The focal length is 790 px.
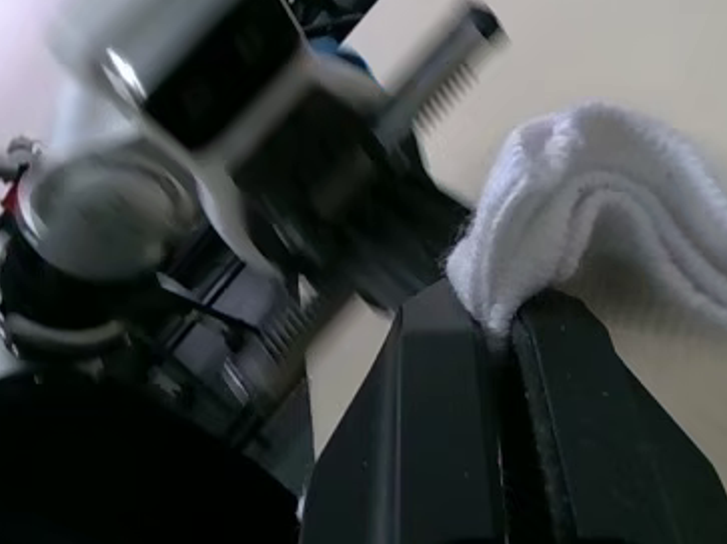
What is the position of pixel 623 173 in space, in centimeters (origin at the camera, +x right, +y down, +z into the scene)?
(3.0, -1.1, 8.9)

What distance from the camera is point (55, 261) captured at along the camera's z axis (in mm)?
305

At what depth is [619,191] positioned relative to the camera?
8.8cm

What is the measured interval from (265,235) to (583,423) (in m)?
0.150

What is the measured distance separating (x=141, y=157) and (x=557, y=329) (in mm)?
229

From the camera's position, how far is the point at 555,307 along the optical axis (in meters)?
0.078

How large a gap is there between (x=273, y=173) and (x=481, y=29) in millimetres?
61

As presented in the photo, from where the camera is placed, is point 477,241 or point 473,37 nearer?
point 477,241

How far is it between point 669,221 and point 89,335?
12.25 inches

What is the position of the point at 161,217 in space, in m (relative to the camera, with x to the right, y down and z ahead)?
(-0.076, -0.021, 0.298)

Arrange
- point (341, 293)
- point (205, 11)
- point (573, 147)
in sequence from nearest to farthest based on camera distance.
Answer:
point (573, 147) < point (205, 11) < point (341, 293)

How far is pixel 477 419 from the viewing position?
67mm

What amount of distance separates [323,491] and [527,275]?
32 mm

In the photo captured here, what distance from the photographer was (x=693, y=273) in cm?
9.0

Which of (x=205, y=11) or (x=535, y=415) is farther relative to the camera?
(x=205, y=11)

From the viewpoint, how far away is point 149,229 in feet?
0.989

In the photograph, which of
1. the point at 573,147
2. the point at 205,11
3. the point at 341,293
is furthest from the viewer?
the point at 341,293

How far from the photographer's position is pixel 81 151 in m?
0.274

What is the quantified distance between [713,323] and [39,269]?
29.0cm

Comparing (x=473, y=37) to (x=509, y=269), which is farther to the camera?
(x=473, y=37)

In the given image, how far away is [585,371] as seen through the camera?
0.070 metres

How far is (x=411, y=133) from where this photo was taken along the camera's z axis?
0.188m

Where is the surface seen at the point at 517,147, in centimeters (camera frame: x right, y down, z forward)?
(1.7, -1.4, 8.6)
